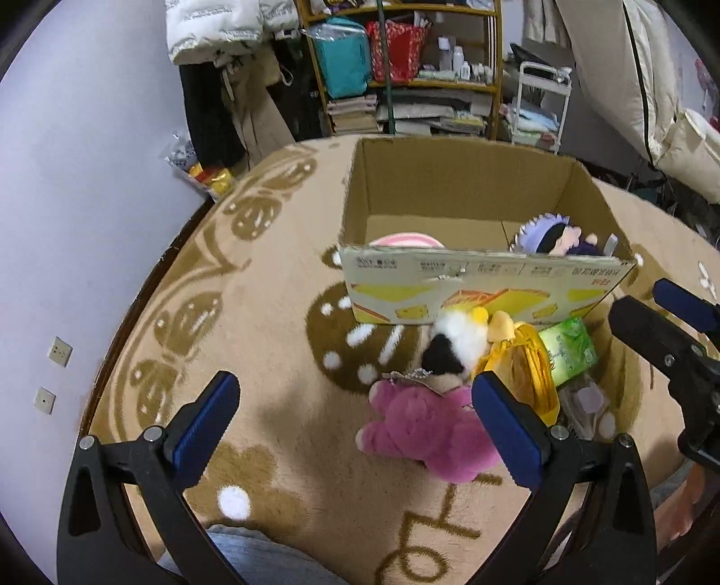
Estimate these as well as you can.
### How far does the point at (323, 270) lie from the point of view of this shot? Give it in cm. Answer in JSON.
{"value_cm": 30.6}

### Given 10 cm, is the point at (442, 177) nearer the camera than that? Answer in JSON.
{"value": false}

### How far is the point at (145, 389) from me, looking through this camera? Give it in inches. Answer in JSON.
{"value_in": 10.0}

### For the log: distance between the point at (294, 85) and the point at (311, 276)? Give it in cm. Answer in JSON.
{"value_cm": 106.0}

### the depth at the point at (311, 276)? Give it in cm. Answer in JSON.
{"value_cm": 30.5}

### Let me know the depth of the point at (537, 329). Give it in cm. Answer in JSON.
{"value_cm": 23.6}

